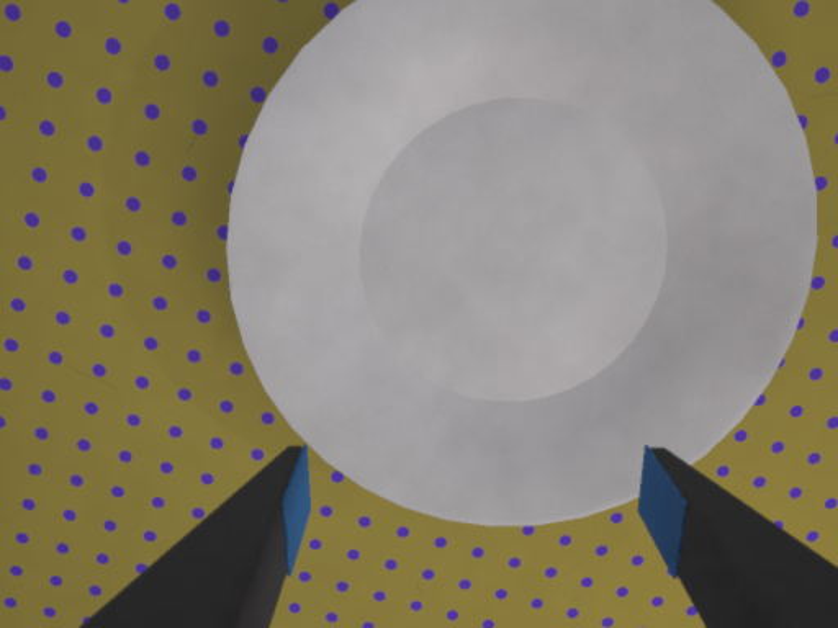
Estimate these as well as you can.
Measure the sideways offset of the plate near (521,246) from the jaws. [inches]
Estimate: 0.9 in to the right.
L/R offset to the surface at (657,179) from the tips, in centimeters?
For the surface at (657,179): 7.0 cm to the right.
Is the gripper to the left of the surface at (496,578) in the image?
Yep.
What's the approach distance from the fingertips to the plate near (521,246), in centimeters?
Approx. 10.2 cm.
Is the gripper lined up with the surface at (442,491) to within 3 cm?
Nope.
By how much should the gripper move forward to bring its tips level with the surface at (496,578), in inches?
About 4.0 in, forward only.
